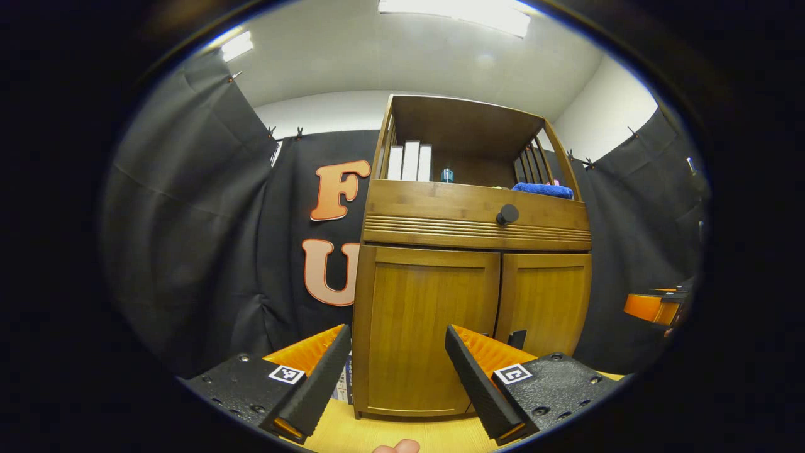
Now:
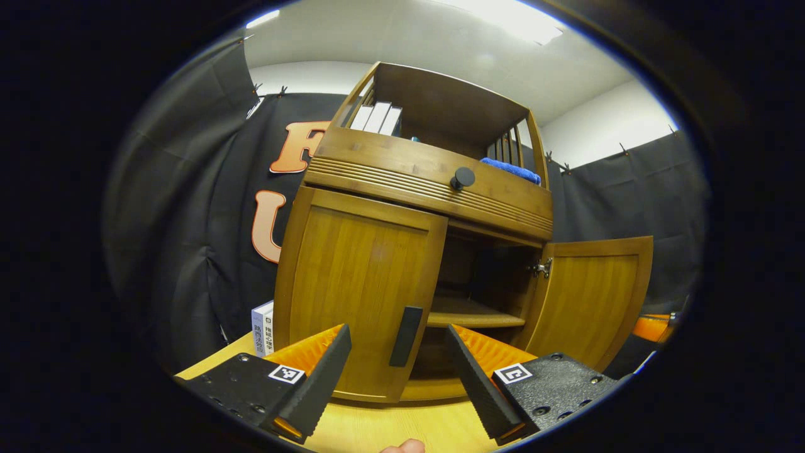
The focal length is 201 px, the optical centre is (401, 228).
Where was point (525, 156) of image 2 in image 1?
[550, 162]
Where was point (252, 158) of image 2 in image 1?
[289, 207]
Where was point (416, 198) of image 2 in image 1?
[469, 241]
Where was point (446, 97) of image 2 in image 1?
[465, 121]
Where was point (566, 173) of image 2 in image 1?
[589, 167]
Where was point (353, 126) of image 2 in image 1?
[391, 172]
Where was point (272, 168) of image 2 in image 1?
[312, 217]
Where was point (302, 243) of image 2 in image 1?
[373, 295]
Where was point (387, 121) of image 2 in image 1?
[422, 163]
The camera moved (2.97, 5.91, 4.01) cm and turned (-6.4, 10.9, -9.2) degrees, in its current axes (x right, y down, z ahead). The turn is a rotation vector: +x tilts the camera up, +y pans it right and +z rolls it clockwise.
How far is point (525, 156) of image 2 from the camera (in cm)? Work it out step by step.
Match in image 1: (550, 162)
Lens distortion: too large to triangulate
Estimated depth ≈ 88.3 cm
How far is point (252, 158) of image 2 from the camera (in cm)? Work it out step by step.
Match in image 1: (289, 207)
Lens distortion: too large to triangulate
Estimated depth ≈ 69.6 cm
